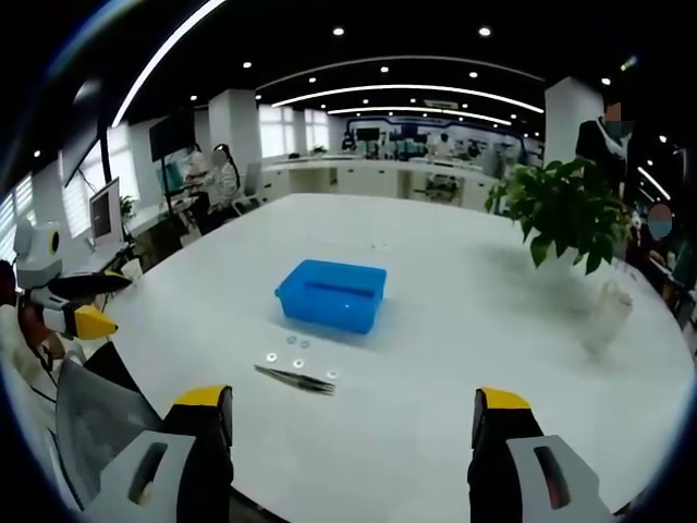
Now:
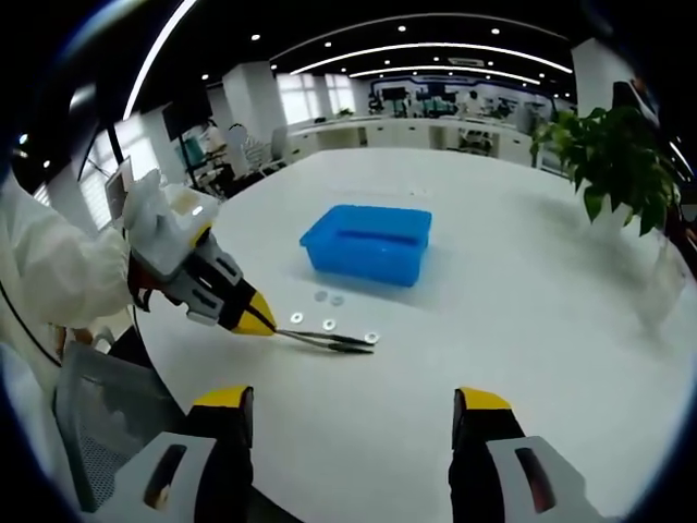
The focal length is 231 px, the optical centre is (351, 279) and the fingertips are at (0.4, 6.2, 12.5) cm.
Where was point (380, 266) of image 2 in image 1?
[341, 316]
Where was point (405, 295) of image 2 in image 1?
[362, 342]
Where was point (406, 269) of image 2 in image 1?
[363, 319]
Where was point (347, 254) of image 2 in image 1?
[314, 305]
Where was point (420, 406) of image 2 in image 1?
[378, 435]
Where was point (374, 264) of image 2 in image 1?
[336, 314]
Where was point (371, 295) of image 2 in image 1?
[334, 341]
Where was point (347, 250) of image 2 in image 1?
[315, 301]
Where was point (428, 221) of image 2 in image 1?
[383, 278]
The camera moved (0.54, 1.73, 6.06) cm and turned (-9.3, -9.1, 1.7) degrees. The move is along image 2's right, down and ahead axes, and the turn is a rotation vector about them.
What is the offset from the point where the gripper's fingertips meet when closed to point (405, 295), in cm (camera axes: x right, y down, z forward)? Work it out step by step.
Match in image 1: (362, 342)
Lens distortion: small
With the camera's turn undone = (362, 342) rotated by (9.3, 9.1, -1.7) degrees = (400, 303)
Parallax in y = 303 - 295 = 8 px, too small to triangulate
Depth by eye ≈ 28.0 cm
Right of the camera ≈ 6.7 cm
Down from the camera ≈ 2.1 cm
From the fingertips = (right, down, depth) - fingertips = (6.7, 2.1, 28.0) - (0.4, 6.2, 12.5) = (6.3, -4.1, 15.5) cm
Between the fingers? no
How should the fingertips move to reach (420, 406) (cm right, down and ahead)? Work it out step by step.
Match in image 1: (378, 435)
Lens distortion: too large to triangulate
Depth by eye ≈ 17.8 cm
Right of the camera ≈ 6.2 cm
Down from the camera ≈ 11.5 cm
From the fingertips = (right, down, depth) - fingertips = (6.2, 11.5, 17.8) - (0.4, 6.2, 12.5) = (5.8, 5.3, 5.3) cm
Between the fingers? no
